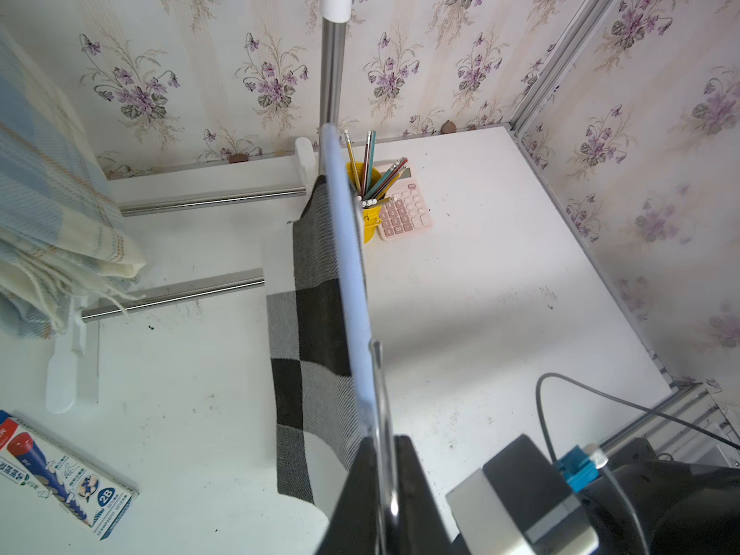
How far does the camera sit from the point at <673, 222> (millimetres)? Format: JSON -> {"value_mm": 619}
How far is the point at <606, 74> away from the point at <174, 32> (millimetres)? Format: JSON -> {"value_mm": 846}
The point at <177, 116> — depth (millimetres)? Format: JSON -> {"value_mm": 556}
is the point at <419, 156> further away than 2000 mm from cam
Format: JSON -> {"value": false}
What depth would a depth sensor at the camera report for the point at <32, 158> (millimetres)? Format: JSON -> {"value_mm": 281}
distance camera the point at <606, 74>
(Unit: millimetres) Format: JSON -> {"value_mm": 664}
